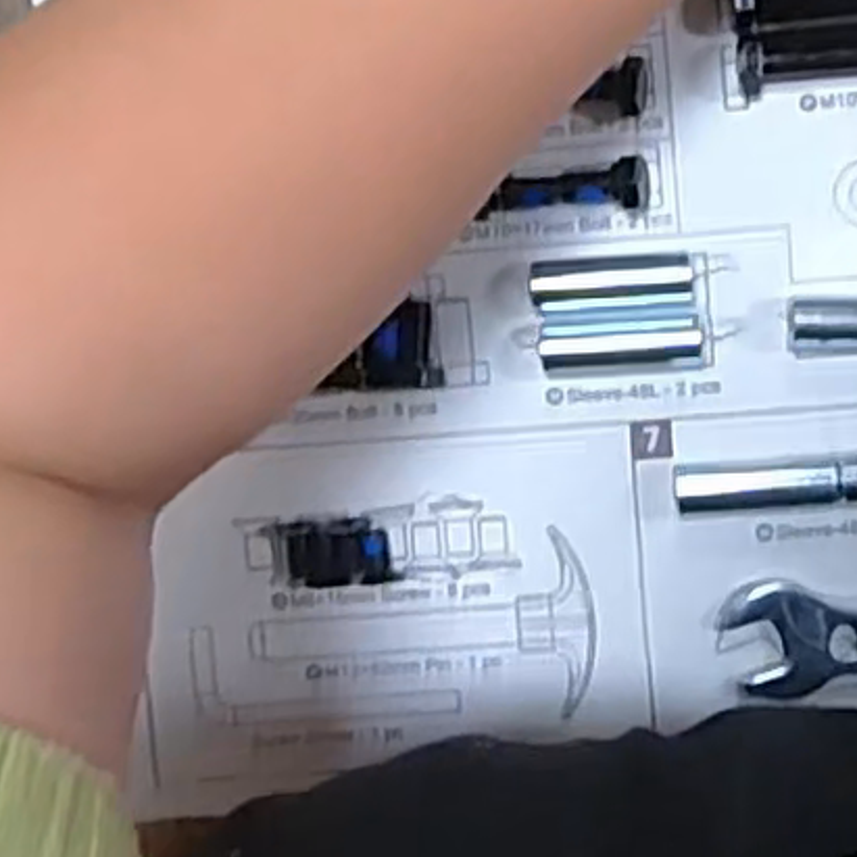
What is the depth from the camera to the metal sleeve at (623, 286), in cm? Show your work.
Edge pixels: (528, 289), (696, 276)
True size across the view ≈ 5.0 cm
Size in pixels = √((696 - 528)² + (289 - 276)²) = 169 px
Focal length ≈ 1290 px
Distance = focal length · true size / size in pixels = 1290 · 5.0 / 169 = 38.2 cm
